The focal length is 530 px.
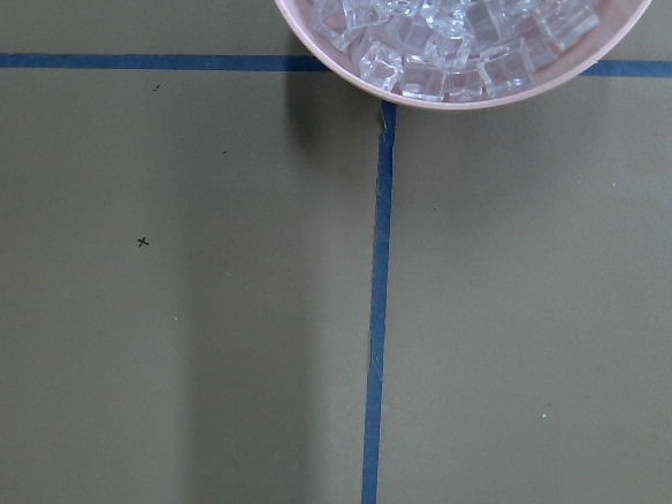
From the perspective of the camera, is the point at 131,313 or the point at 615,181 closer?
the point at 615,181

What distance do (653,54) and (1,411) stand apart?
20.31 inches

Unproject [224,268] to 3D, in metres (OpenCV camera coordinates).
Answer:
(-0.078, 0.012, 0.372)

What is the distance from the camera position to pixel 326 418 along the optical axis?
14.67 inches

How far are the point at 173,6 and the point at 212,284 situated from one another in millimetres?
195

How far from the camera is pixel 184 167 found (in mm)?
369

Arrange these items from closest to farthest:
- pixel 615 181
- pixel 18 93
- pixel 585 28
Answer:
pixel 585 28 → pixel 615 181 → pixel 18 93

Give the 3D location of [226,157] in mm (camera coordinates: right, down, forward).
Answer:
(-76, -66, 367)

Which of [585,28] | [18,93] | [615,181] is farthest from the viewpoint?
[18,93]

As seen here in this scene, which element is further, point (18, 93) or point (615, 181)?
point (18, 93)

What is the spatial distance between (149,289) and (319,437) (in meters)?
0.159

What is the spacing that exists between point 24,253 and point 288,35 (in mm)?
245

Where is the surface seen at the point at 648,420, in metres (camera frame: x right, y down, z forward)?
(0.207, 0.112, 0.357)

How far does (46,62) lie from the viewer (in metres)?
0.372

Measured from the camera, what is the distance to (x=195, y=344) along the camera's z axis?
37.7 centimetres

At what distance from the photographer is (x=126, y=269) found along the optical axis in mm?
377

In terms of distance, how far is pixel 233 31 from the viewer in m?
0.361

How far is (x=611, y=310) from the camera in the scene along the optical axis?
0.355 m

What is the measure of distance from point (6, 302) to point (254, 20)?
27.1 centimetres

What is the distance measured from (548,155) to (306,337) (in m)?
0.202

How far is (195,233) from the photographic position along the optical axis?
372 millimetres

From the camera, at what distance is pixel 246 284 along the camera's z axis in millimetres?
371
